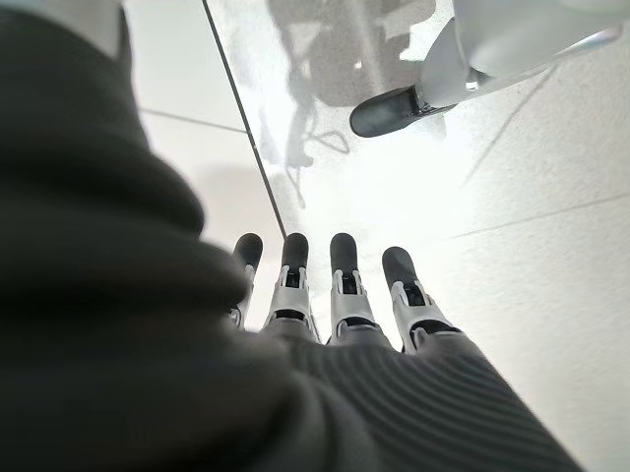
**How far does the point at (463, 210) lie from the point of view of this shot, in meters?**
0.492

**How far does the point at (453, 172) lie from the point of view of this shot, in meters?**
0.481

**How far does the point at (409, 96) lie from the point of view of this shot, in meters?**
0.428

